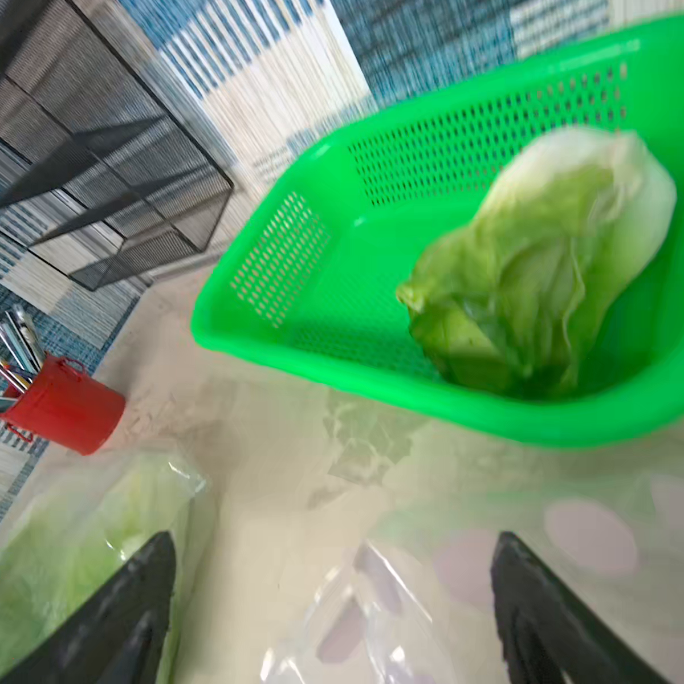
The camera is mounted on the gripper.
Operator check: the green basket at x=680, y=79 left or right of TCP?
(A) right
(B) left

A

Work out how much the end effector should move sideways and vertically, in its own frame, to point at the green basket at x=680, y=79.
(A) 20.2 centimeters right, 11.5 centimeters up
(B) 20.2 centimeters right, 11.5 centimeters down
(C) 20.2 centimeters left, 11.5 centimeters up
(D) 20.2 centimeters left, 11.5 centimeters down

A

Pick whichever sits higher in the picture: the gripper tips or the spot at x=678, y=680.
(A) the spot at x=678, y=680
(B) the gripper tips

B

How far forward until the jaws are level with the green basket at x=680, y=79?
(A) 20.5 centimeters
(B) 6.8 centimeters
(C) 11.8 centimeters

A

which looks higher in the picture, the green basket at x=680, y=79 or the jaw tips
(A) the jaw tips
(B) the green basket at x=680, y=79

B

